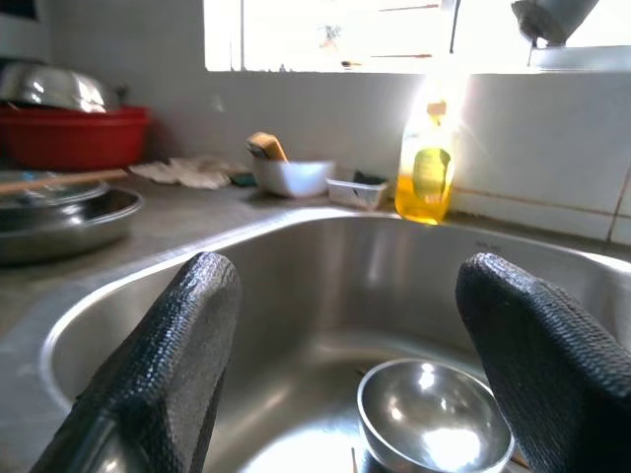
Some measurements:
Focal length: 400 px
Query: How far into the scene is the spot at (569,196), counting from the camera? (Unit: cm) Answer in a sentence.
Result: Its depth is about 47.3 cm.
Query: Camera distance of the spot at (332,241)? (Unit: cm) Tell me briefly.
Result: 50.7 cm, roughly.
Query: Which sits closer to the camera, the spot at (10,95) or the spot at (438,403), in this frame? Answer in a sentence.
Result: The spot at (438,403) is closest.
